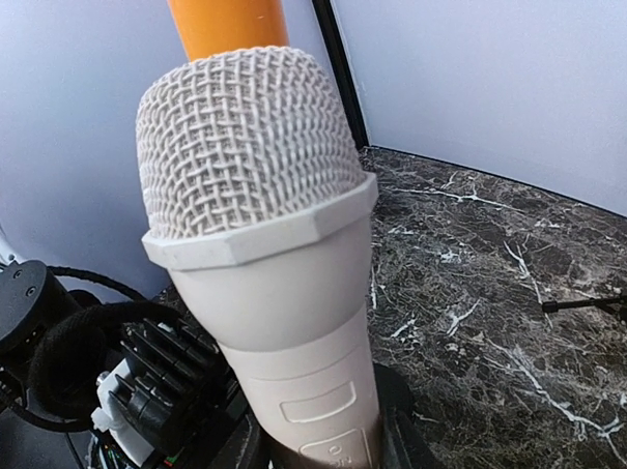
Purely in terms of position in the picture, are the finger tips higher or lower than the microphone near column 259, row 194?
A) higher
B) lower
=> B) lower
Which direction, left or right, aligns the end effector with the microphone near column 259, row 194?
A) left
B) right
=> A) left
